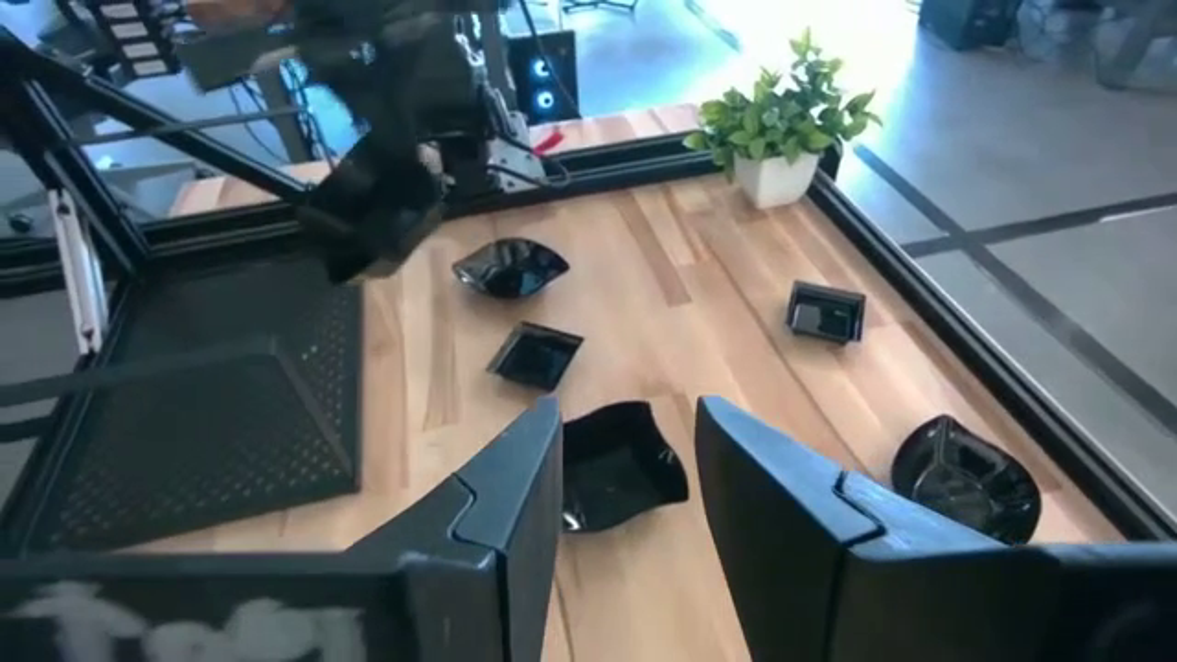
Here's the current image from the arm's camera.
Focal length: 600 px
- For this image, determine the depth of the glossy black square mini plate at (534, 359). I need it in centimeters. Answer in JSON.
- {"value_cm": 50.0}
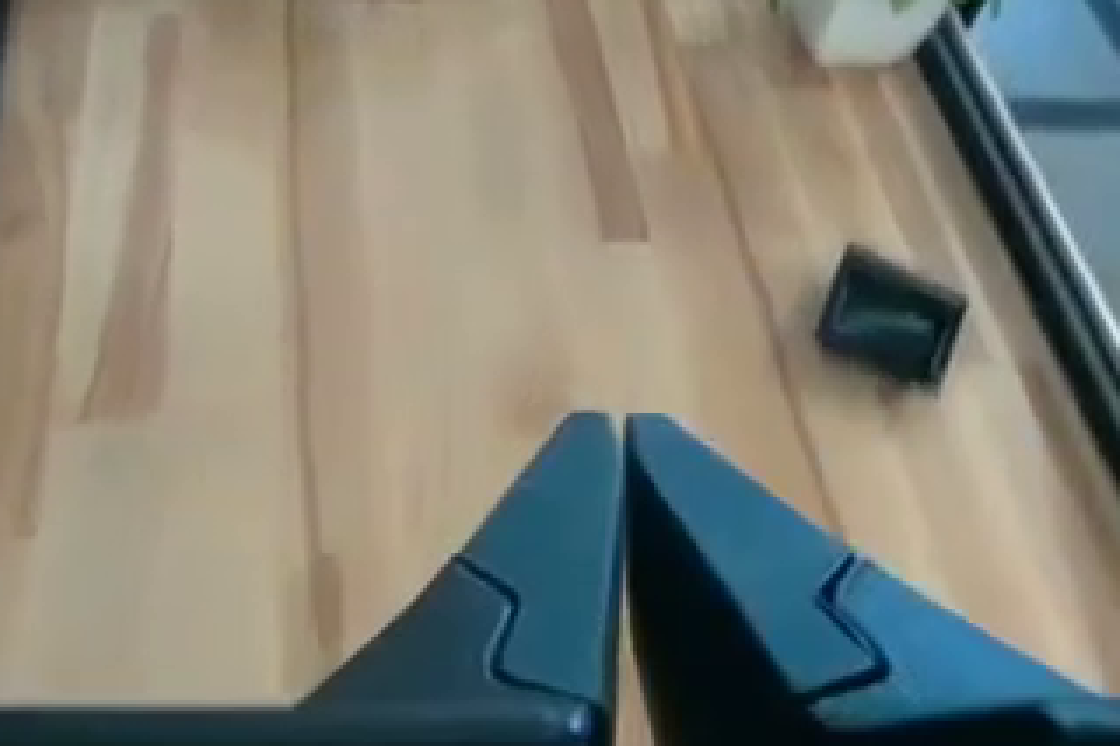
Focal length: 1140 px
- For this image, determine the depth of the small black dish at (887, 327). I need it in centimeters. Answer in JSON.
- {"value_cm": 52.2}
